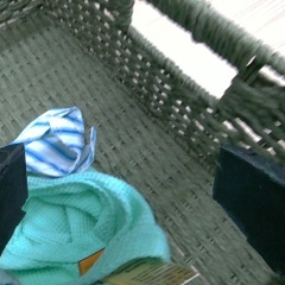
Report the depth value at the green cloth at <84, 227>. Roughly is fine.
171 mm
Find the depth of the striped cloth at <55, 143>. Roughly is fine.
167 mm
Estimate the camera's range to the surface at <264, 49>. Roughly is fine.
119 mm
